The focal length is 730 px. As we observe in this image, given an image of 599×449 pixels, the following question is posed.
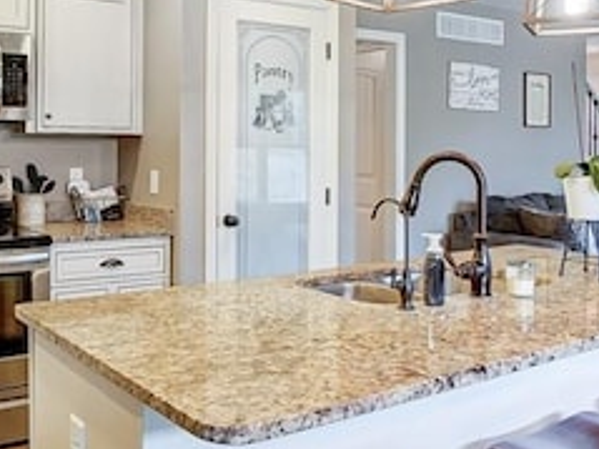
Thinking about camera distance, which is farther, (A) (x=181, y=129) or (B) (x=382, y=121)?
(B) (x=382, y=121)

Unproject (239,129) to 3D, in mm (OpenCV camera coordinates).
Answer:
(-332, -513, 3852)

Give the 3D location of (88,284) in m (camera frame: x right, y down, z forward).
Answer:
(-1.01, 0.28, 3.44)

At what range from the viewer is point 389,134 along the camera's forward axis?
5665mm

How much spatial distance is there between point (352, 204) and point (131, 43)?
1.60 meters

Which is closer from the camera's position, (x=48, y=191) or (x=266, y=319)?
(x=266, y=319)

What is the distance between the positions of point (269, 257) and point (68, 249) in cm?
113

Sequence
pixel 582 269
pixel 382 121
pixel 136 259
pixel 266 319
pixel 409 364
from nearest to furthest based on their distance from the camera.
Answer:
pixel 409 364 < pixel 266 319 < pixel 582 269 < pixel 136 259 < pixel 382 121

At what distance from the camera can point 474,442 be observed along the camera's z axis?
6.72ft

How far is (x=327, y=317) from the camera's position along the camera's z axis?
1951mm

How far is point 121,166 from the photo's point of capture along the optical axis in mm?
4133

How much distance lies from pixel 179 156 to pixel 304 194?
82cm

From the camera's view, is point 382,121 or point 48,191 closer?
point 48,191

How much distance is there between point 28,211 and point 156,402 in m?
2.60

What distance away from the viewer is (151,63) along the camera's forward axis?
12.5ft

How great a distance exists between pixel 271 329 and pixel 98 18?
8.27 ft

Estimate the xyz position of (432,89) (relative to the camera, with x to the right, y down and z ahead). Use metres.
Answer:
(1.01, -1.07, 5.80)

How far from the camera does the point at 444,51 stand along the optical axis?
586 cm

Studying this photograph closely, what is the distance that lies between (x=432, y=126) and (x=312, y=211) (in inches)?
80.0

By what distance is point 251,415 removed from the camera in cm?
123

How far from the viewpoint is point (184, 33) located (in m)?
3.57

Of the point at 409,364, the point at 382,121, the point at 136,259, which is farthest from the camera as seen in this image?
the point at 382,121

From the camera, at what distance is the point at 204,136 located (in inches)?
146
